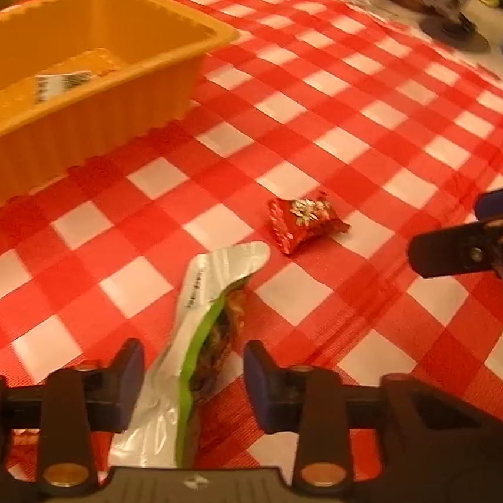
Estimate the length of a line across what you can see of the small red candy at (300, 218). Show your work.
Actual span ~ 3.5 cm
Opposite edges: (271, 232), (331, 205)
Apparent span = sqrt((331 - 271)**2 + (232 - 205)**2) = 66 px
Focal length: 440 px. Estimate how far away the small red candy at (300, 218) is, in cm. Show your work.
Distance = focal length * actual span / apparent span = 440 * 3.5 / 66 = 23.3 cm
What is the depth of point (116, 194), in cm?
26.2
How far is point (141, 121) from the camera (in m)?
0.280
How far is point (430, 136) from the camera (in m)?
0.278
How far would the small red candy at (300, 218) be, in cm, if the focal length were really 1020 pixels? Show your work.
Distance = focal length * actual span / apparent span = 1020 * 3.5 / 66 = 54.1 cm
